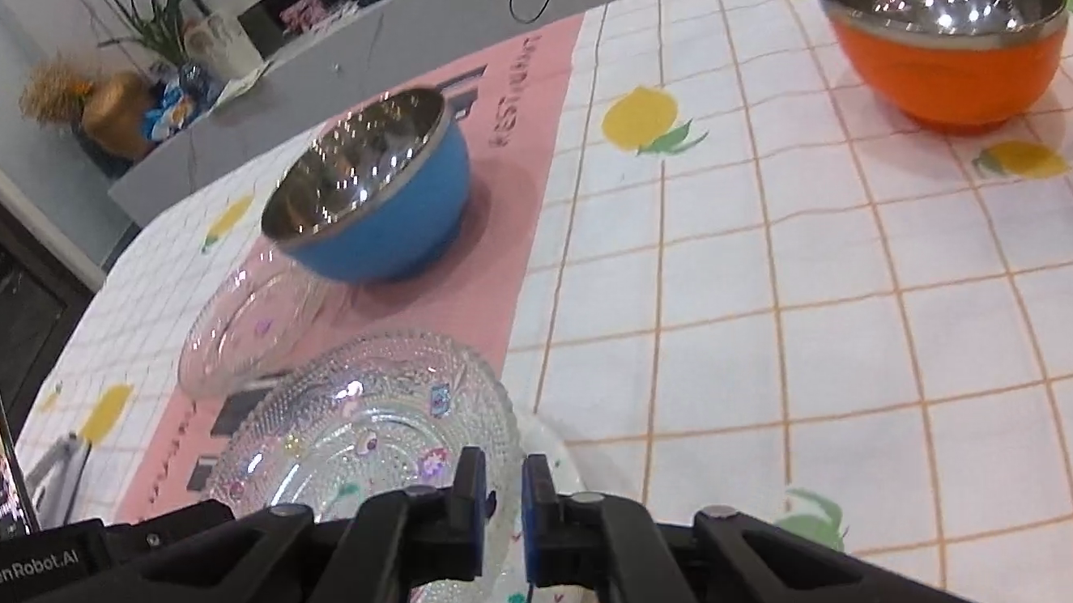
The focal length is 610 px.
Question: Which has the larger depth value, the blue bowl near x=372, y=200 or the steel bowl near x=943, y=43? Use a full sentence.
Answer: Of the blue bowl near x=372, y=200 and the steel bowl near x=943, y=43, the more distant from the viewpoint is the blue bowl.

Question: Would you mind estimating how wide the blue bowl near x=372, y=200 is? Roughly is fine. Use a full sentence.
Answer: A grasp on the blue bowl near x=372, y=200 requires a jaw opening of about 11 cm.

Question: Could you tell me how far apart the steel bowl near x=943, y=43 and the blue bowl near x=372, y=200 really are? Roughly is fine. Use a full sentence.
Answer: The distance from the steel bowl near x=943, y=43 to the blue bowl near x=372, y=200 is 25 cm.

